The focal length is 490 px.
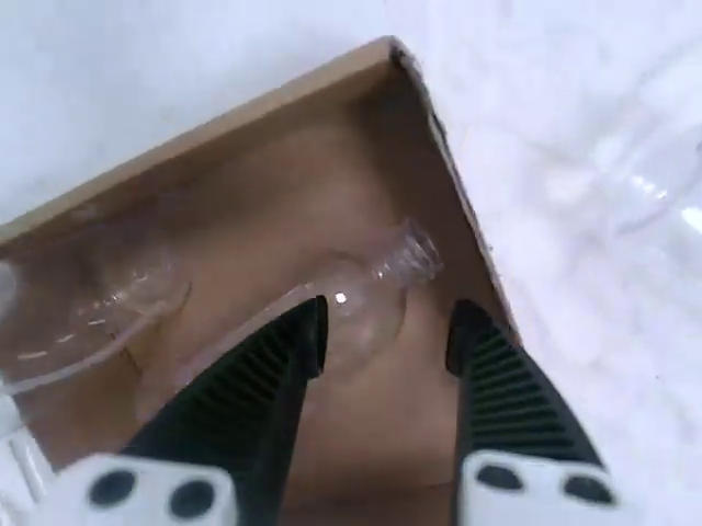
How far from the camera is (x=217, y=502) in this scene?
0.234 feet

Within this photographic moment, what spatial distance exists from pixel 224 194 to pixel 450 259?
8.3 centimetres

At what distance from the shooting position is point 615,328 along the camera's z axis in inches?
6.36

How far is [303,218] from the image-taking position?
173mm

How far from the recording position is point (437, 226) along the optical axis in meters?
0.165

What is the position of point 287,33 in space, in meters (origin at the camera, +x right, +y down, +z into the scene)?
(-0.024, -0.074, 0.159)

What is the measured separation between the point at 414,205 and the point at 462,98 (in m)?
0.036

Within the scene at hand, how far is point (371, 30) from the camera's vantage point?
0.154 meters

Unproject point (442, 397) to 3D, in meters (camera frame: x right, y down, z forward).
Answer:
(0.029, 0.048, 0.179)

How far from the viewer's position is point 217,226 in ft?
0.591

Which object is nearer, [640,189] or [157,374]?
[640,189]

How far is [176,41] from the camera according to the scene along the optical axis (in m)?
0.167

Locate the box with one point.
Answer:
(221, 122)

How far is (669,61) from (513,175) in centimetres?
5.2

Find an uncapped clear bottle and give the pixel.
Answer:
[362, 297]

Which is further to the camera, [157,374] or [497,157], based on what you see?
[157,374]

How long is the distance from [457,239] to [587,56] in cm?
6.5

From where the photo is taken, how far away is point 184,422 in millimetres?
90
